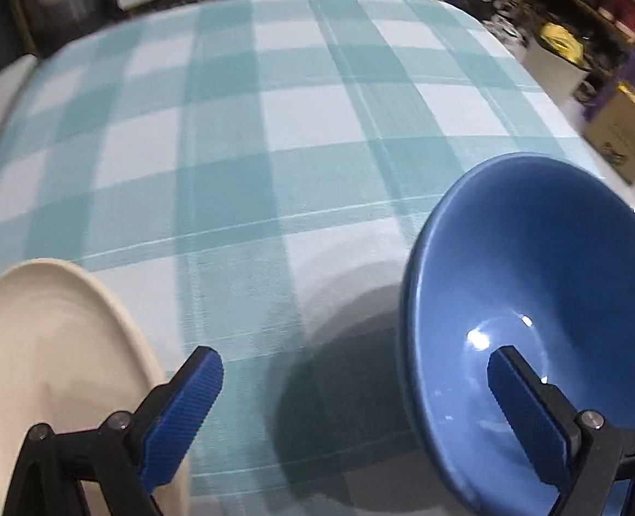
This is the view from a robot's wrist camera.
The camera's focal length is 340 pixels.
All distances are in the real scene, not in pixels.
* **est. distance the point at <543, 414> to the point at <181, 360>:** 180 mm
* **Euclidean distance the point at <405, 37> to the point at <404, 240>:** 285 mm
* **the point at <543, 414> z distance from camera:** 66 mm
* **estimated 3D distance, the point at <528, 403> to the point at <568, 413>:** 13 mm
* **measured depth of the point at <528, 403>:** 74 mm
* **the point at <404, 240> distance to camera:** 218 mm
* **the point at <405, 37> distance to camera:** 334 mm
